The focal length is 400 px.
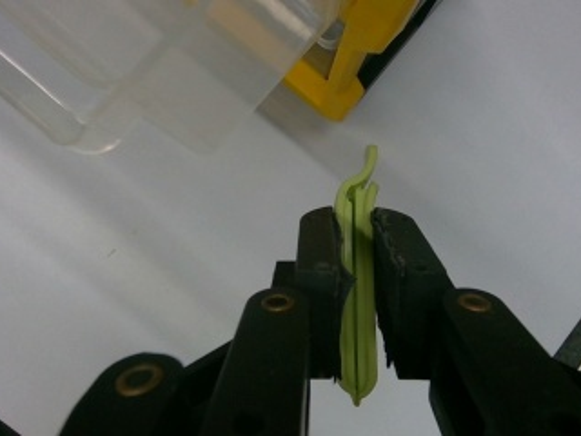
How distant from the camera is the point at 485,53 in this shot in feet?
0.877

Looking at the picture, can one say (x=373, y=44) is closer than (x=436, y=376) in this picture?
No

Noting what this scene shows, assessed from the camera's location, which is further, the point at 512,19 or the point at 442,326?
the point at 512,19

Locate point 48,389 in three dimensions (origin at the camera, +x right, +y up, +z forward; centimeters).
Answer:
(-15.1, -10.7, 25.7)

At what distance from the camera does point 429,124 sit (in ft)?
0.871

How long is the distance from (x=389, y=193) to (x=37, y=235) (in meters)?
0.229

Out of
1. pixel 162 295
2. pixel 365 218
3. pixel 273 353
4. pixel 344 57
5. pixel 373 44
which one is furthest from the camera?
pixel 162 295

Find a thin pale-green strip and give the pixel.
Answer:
[354,186]

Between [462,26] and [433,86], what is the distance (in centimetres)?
4.9

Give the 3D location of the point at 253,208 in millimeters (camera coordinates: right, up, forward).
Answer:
(-24, 7, 263)

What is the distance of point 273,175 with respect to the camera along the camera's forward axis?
26.4 cm

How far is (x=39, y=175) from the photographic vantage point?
0.860ft

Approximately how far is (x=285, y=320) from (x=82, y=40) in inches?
10.74

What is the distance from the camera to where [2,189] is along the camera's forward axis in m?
0.261

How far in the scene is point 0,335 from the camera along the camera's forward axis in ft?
0.847

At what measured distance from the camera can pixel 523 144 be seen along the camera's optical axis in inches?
10.48

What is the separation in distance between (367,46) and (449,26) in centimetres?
15.9

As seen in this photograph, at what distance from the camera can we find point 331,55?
231 millimetres
